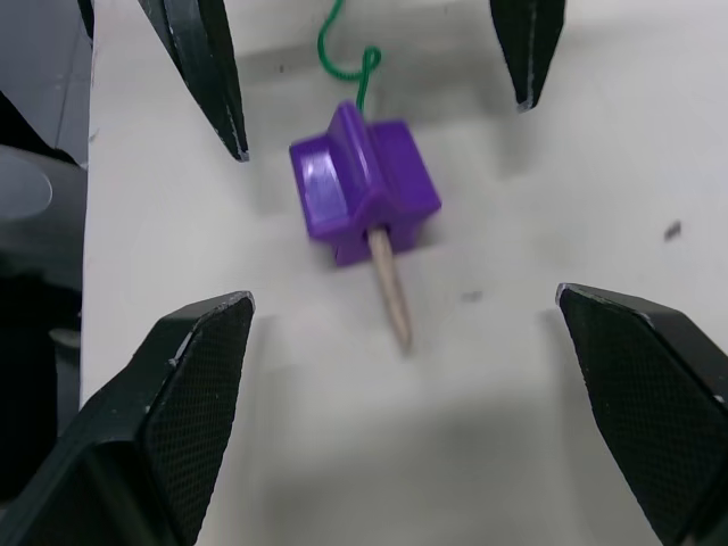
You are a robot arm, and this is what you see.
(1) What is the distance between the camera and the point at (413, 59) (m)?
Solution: About 0.158 m
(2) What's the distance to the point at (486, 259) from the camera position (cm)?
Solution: About 12.2 cm
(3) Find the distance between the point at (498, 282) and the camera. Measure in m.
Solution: About 0.119 m
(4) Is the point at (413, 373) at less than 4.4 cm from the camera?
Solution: No
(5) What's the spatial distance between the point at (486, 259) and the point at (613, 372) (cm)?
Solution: About 4.9 cm
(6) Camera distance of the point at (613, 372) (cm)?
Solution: About 8.0 cm
